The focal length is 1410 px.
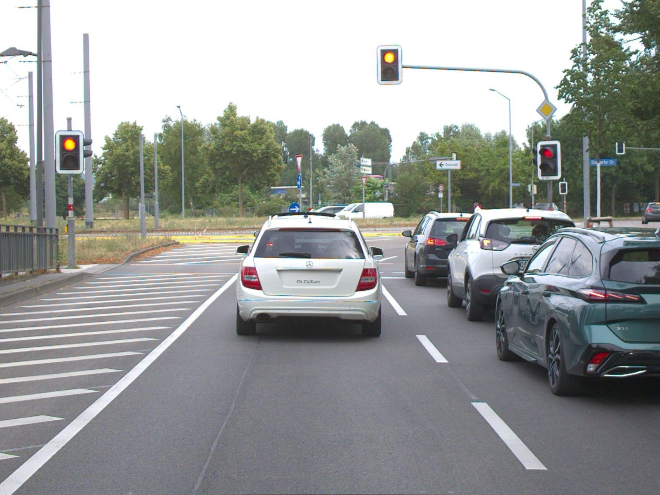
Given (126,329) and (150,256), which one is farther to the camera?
(150,256)

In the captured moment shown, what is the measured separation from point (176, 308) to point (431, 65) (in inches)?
655

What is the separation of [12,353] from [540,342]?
18.2 ft

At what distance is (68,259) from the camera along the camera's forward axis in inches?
1172

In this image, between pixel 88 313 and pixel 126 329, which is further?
pixel 88 313

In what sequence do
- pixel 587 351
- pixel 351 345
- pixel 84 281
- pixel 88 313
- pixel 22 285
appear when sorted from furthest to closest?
pixel 84 281
pixel 22 285
pixel 88 313
pixel 351 345
pixel 587 351

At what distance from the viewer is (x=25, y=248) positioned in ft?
83.9

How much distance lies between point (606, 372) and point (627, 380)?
0.21 m

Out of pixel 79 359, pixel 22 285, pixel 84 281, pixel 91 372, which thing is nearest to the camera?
pixel 91 372

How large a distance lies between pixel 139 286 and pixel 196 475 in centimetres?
1871

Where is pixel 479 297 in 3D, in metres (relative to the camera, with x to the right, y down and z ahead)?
(2.13, 0.71, 20.20)

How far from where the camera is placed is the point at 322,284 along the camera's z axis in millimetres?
16290

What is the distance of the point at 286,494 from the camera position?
771 cm

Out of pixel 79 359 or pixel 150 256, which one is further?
pixel 150 256

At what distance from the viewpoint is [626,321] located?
36.8ft

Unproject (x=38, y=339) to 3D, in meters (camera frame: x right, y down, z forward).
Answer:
(-3.38, 1.06, 16.42)

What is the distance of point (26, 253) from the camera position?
2567cm

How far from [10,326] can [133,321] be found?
5.90 feet

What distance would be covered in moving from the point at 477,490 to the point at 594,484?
2.28ft

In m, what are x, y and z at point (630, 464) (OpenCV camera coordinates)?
(1.88, 1.35, 8.87)

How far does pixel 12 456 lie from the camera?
8817 millimetres

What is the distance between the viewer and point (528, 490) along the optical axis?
26.2ft

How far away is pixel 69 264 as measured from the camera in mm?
29757
